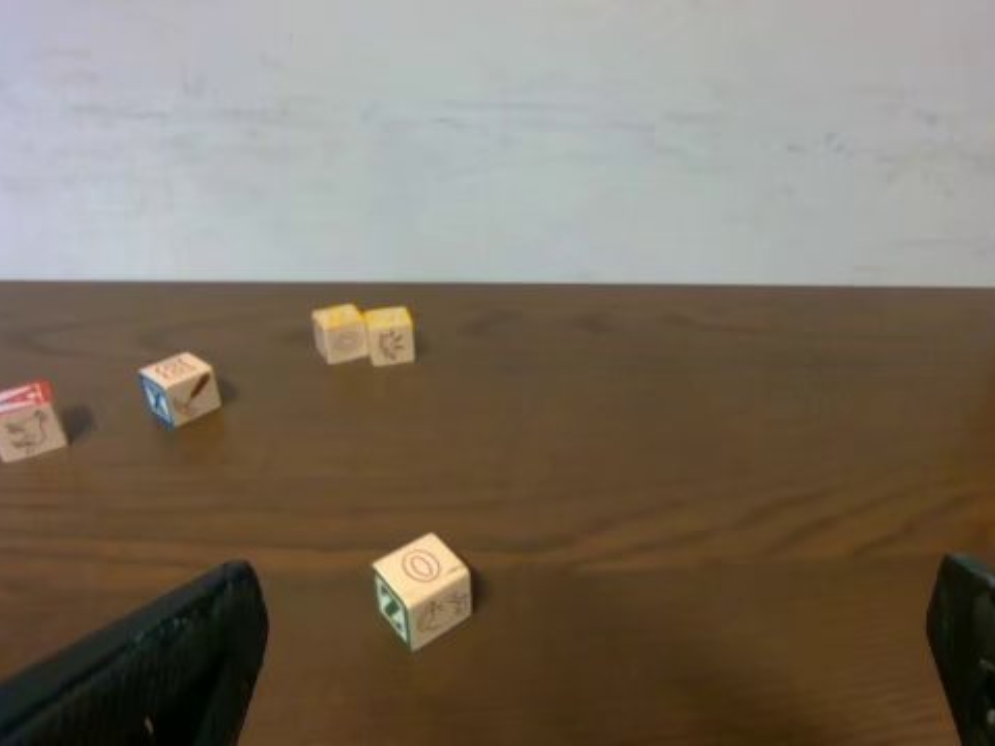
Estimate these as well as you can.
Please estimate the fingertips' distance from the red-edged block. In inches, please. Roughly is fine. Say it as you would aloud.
sixteen inches
